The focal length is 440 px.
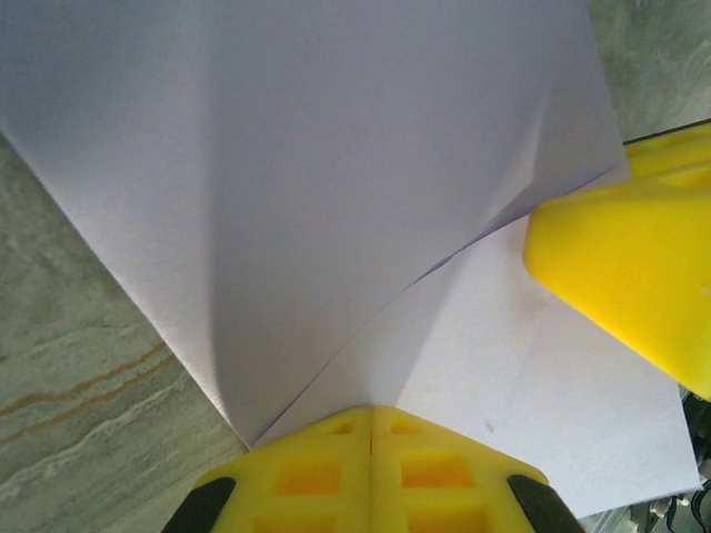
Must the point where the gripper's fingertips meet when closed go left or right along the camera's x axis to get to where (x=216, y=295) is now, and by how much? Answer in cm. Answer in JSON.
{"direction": "left", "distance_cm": 2.3}

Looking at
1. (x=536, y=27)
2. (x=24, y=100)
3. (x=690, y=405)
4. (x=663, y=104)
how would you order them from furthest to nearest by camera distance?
(x=690, y=405) > (x=663, y=104) > (x=536, y=27) > (x=24, y=100)

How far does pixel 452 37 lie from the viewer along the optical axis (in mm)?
77

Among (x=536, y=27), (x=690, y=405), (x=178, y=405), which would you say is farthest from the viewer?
(x=690, y=405)

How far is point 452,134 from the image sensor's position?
0.271 feet

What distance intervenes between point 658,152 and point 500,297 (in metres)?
0.05

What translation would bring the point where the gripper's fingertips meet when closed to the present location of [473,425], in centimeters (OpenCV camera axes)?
(2.7, 0.5, 1.6)

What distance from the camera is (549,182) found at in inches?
3.77

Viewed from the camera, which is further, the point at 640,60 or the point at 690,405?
the point at 690,405

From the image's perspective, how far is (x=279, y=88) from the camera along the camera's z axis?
6.1 cm

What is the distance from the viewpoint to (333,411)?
0.09 metres

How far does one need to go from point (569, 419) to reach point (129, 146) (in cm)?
12.4

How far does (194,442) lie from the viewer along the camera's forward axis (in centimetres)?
6.9

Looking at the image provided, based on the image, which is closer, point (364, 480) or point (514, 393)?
point (364, 480)

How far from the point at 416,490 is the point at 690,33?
6.46 inches

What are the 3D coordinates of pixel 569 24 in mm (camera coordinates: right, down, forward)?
(45, -52, 93)

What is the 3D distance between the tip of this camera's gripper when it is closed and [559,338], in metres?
0.06

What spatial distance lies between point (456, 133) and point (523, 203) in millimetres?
25

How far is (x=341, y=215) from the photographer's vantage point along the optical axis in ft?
0.24

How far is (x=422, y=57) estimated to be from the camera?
7.4 cm

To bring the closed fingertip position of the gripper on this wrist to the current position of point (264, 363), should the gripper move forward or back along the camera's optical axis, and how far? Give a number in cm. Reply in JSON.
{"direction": "back", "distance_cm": 2.0}

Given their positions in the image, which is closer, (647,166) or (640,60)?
(647,166)

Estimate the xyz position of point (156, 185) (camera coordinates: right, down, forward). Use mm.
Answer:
(-26, -10, 55)

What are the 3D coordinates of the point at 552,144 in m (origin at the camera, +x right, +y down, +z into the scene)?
(0.041, -0.026, 0.094)

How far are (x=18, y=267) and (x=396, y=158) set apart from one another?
0.06 meters

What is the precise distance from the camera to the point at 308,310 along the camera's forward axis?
7.5cm

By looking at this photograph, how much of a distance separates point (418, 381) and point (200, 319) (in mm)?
51
